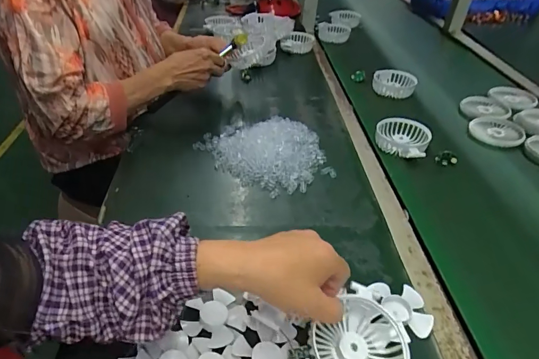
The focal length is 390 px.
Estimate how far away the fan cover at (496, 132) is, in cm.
77.2
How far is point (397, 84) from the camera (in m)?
0.90
